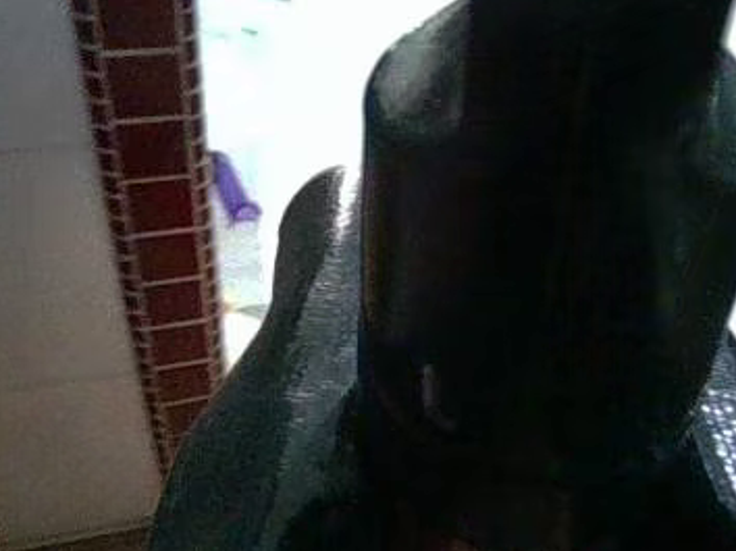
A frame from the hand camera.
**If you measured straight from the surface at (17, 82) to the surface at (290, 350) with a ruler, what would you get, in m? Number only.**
0.511

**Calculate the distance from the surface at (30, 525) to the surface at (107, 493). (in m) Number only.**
0.085

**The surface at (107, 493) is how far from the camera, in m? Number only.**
0.848

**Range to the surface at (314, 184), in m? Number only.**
0.090

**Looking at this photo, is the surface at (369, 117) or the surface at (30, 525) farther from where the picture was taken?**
surface at (30, 525)

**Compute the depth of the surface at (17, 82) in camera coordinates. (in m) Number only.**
0.518

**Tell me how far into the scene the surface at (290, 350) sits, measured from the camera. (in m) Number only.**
0.067

